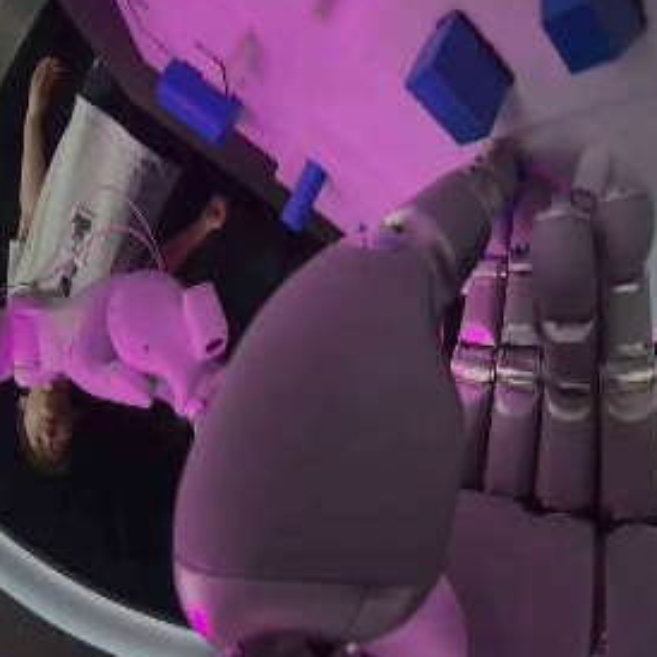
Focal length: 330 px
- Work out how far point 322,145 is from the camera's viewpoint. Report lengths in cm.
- 18.5 cm.
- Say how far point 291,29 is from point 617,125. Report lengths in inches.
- 4.6 in.
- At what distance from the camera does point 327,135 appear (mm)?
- 172 mm.
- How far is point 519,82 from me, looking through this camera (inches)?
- 2.3 in.
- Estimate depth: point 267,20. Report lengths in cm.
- 11.1 cm.
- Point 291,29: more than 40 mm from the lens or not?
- Yep.
